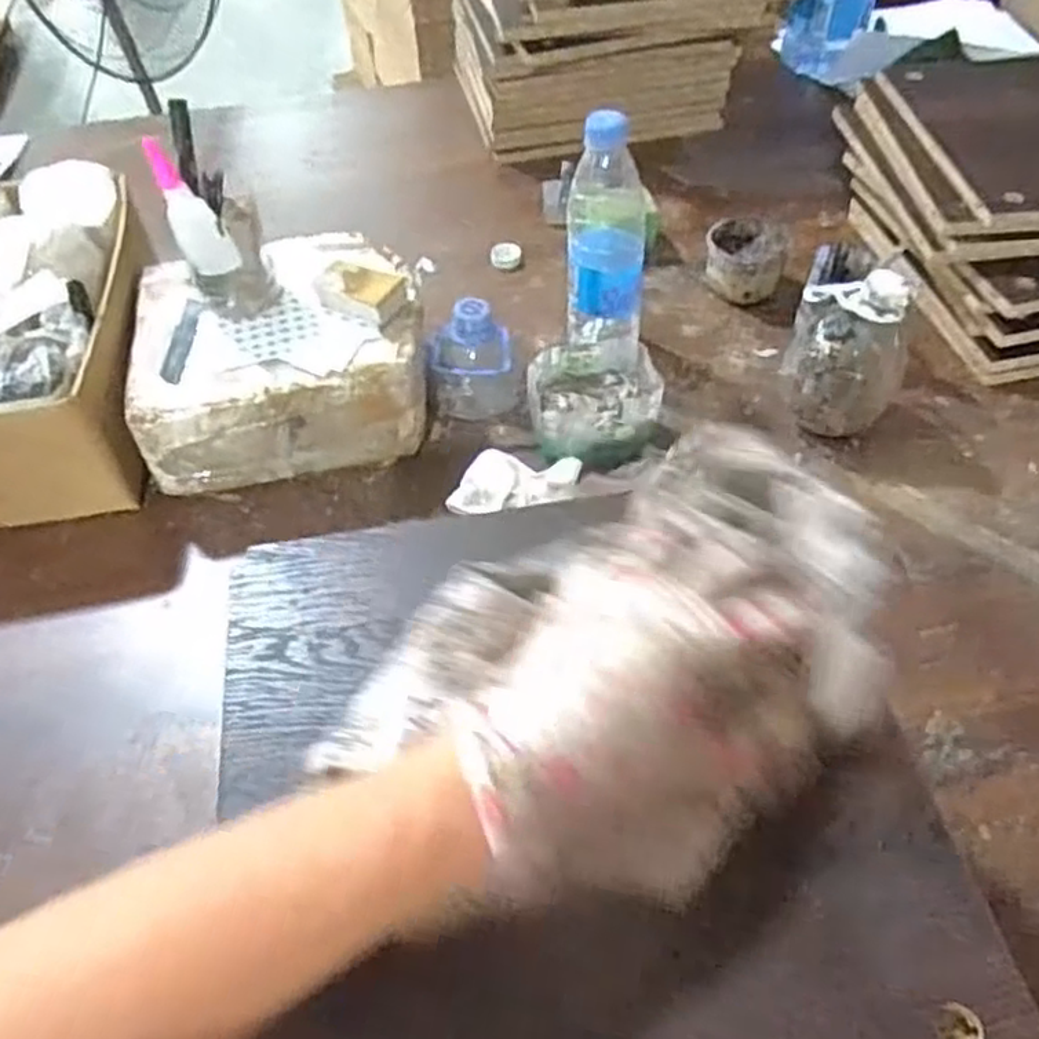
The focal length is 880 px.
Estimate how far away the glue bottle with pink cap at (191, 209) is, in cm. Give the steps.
Opposite edges: (142, 138), (234, 273)
Physical size ≈ 12.0 cm
Apparent size = √((234 − 142)² + (273 − 138)²) = 163 px
Depth = focal length × physical size / apparent size = 880 × 12.0 / 163 = 64.8 cm
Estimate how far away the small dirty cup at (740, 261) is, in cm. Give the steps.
Opposite edges: (745, 216), (745, 307)
Physical size ≈ 8.8 cm
Apparent size = 307 − 216 = 91 px
Depth = focal length × physical size / apparent size = 880 × 8.8 / 91 = 85.1 cm
